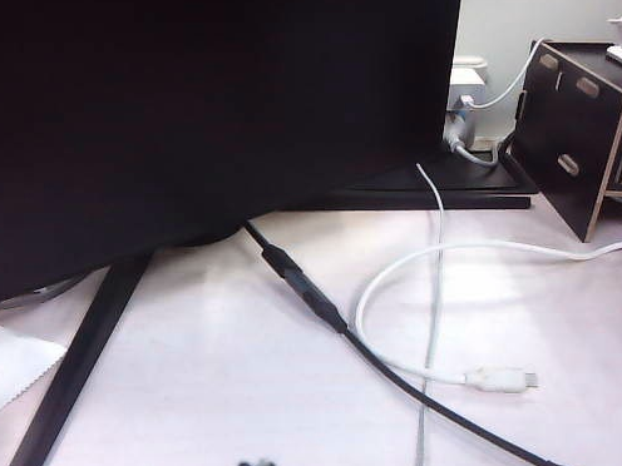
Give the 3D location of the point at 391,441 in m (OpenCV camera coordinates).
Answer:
(0.041, 0.106, 0.286)

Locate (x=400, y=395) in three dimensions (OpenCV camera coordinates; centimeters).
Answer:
(5.0, 9.1, 31.4)

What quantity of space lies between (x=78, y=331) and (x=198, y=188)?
117 millimetres

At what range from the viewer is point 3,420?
0.977 feet

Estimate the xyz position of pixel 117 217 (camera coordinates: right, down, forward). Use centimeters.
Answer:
(-11.6, -0.9, 34.4)

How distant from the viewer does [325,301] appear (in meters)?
0.369

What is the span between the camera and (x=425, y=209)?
519mm

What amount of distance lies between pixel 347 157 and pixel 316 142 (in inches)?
1.44

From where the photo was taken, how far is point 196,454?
0.917 feet

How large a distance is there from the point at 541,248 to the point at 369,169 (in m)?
0.144

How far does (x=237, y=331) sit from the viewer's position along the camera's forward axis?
0.363 m

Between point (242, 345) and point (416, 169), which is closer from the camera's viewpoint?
point (242, 345)

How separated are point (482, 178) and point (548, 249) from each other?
0.469 ft

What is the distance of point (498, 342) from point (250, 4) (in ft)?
0.830

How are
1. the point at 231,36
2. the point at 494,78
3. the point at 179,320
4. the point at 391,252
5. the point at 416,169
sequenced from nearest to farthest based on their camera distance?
the point at 231,36, the point at 179,320, the point at 391,252, the point at 416,169, the point at 494,78

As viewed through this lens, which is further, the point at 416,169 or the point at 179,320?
the point at 416,169

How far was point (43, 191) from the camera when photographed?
310mm

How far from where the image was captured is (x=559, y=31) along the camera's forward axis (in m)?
0.613

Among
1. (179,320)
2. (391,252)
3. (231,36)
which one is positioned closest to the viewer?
(231,36)

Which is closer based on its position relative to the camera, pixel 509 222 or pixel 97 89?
pixel 97 89

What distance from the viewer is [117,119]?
1.044 feet

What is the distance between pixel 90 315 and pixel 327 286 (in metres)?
0.161

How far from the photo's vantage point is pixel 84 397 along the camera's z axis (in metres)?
0.313
